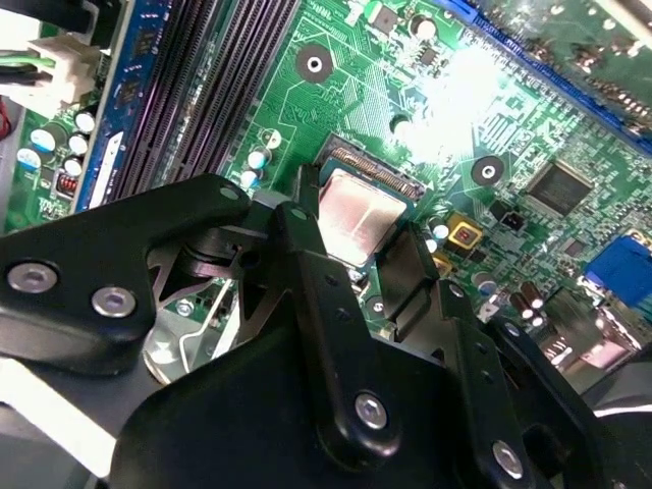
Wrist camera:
What's the distance from my viewpoint to pixel 572,86? (in centimetres) Leave out the unit.
Answer:
12.6
Is the distance from the camera to the dark square socket at 372,175 smaller than the distance from the camera to pixel 34,73? (yes/no)
Answer:
no
distance from the dark square socket at 372,175 to the cpu at 360,211? (in centimetres) Leave out the unit.
Answer:
1.4
Check which of the cpu at 360,211 and pixel 535,65 is farther from the camera.
Answer:
cpu at 360,211
